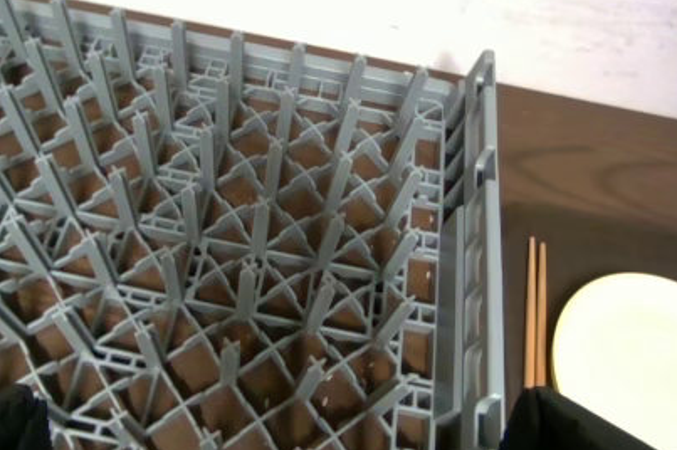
the grey dish rack at (145, 217) distance (gripper tips) ... 37.7 cm
